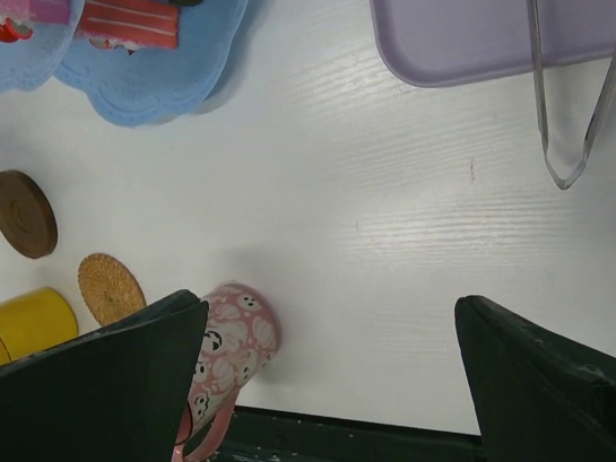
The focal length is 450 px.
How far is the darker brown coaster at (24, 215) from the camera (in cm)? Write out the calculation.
Actual size ≈ 10.6 cm
Edges: (5, 171), (41, 256)
Apparent size = √((41 − 5)² + (256 − 171)²) = 92 px
Depth = focal length × actual size ÷ apparent size = 450 × 10.6 ÷ 92 = 51.8 cm
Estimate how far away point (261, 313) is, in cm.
39.2
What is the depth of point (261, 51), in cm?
32.2
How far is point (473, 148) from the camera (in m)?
0.280
